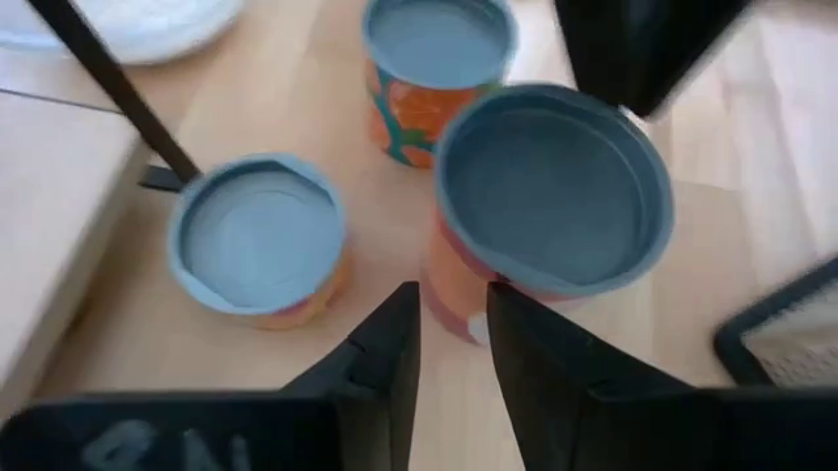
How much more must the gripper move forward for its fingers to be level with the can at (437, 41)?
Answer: 3.8 in
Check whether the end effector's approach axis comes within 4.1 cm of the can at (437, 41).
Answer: no
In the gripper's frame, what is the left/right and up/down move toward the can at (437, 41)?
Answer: 0.1 in left, then 2.7 in up
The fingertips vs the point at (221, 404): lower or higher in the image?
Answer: higher
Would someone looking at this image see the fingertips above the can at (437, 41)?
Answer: no
